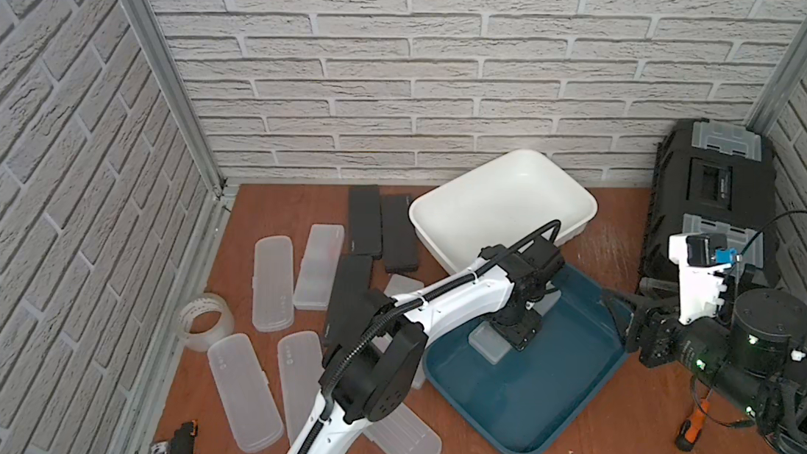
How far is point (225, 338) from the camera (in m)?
0.966
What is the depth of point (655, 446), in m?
0.866
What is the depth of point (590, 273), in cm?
108.5
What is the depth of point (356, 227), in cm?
112.4
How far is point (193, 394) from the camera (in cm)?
91.7
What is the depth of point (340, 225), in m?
1.118
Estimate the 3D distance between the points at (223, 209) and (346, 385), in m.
0.751
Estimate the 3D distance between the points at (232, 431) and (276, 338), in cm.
17.2
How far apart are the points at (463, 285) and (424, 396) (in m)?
0.335
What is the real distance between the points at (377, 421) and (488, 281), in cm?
21.8
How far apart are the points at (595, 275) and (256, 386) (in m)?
0.674
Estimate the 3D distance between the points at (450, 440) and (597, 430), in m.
0.244
